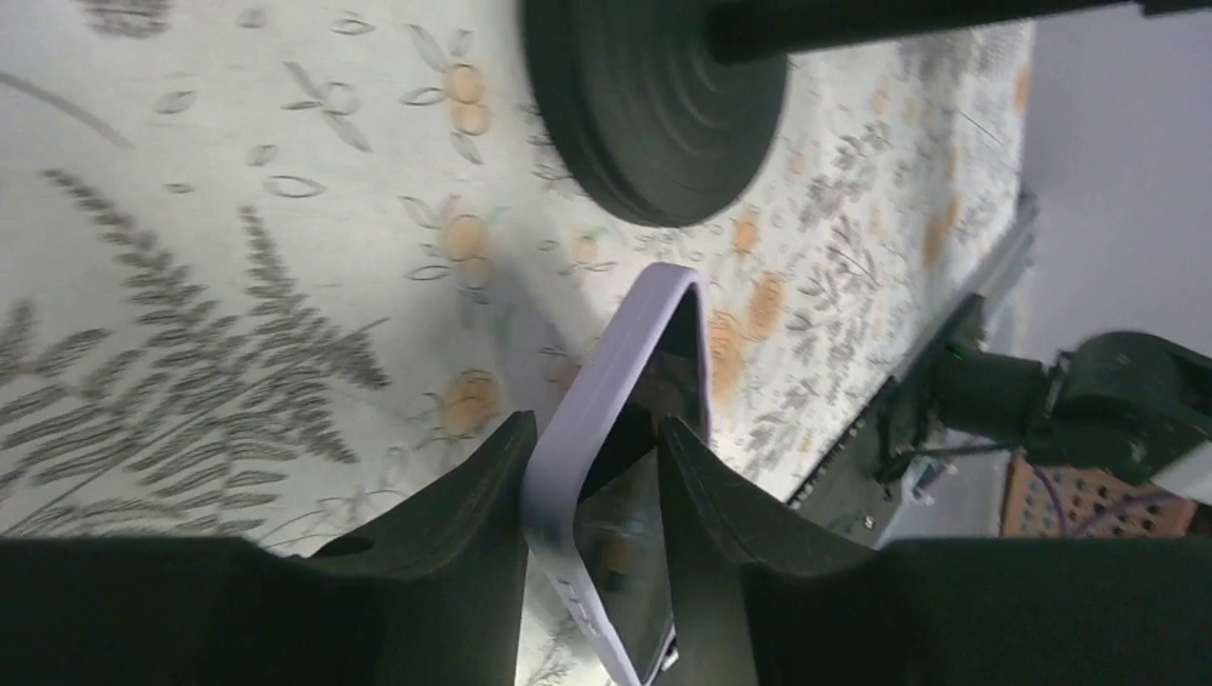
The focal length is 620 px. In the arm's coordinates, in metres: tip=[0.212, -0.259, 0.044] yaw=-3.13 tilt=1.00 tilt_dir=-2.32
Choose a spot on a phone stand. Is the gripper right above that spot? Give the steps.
Phone stand: at (127, 610)
Going straight down, the gripper lands at: (600, 426)
Gap right in the image ≈ -0.100 m
Gap up in the image ≈ 0.030 m (as if seen from straight overhead; perspective puts the point's pixel below the landing spot)
Image right, in the arm's axes = (cos(yaw), sin(yaw)) = (cos(-3.13), sin(-3.13)) = (-1.000, -0.012)
Image up, in the arm's axes = (-sin(yaw), cos(yaw)) = (0.012, -1.000)
Move = gap right × image right + gap up × image up = -0.100 × (-1.000, -0.012) + 0.030 × (0.012, -1.000) = (0.100, -0.029) m
Goal = tip + move = (0.212, -0.259) + (0.100, -0.029) = (0.312, -0.288) m
Length of the move = √(0.100² + (-0.029)²) = 0.104 m
Lined up (within 0.02 m)? 0.104 ≥ 0.02, so no
